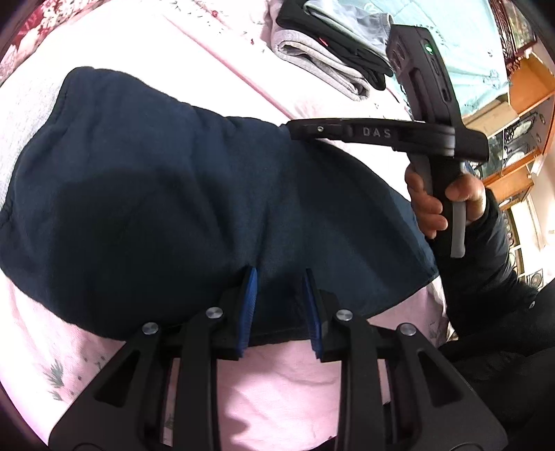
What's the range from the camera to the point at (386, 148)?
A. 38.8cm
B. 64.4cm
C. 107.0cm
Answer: A. 38.8cm
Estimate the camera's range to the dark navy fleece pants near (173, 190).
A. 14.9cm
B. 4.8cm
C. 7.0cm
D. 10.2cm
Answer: D. 10.2cm
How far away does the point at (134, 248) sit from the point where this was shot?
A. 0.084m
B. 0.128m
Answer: A. 0.084m
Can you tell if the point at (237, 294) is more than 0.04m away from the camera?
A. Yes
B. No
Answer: A. Yes
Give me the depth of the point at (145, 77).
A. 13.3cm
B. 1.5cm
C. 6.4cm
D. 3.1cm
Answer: A. 13.3cm
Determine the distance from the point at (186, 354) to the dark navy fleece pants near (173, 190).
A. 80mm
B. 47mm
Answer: A. 80mm
